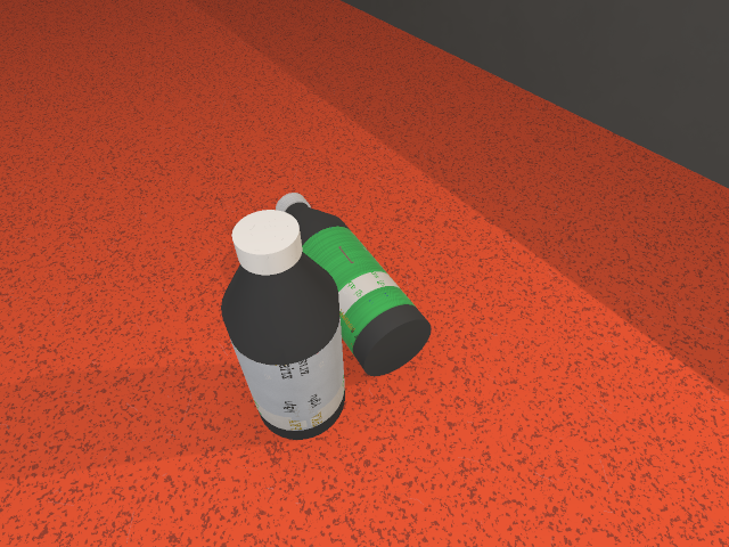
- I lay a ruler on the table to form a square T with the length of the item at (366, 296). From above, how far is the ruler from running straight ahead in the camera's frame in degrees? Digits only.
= 59
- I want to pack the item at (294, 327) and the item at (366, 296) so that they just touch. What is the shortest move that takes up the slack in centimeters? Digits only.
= 1.1
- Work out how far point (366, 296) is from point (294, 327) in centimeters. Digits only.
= 10.0
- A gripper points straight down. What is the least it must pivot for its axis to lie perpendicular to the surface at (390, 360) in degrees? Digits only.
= 90
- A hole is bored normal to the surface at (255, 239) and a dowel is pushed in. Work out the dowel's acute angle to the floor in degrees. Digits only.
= 90
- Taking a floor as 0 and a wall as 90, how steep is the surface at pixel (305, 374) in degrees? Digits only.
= 90
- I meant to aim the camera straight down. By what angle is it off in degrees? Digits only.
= 43
